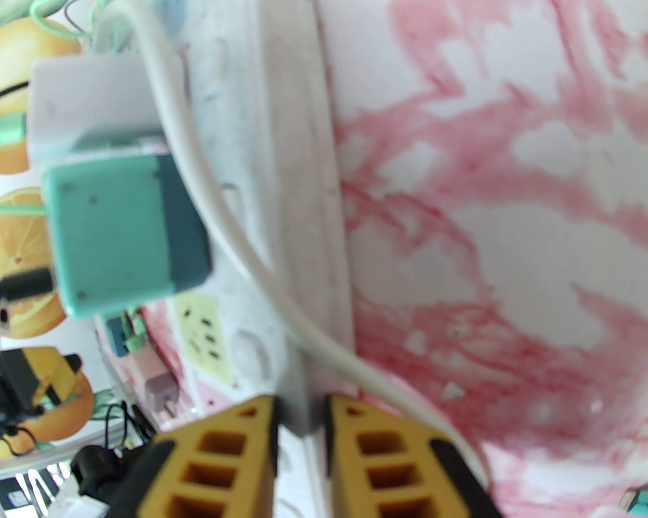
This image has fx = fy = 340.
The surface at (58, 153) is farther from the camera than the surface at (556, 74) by 23 millimeters.
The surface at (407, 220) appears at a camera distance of 86 millimeters.
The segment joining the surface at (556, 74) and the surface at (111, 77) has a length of 116 millimeters.
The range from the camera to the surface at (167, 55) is 63 millimeters.
